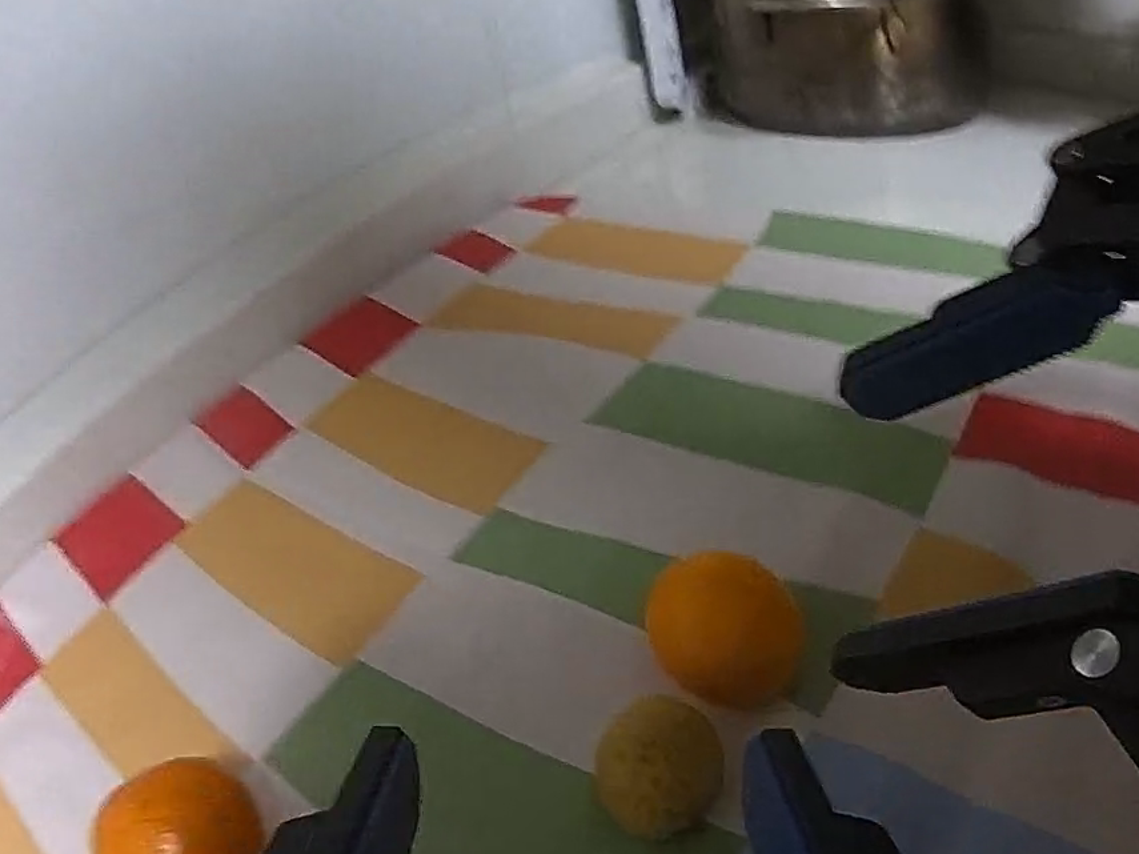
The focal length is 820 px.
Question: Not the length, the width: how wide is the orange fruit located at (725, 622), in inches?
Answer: 1.4

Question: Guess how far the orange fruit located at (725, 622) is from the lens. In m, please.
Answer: 0.167

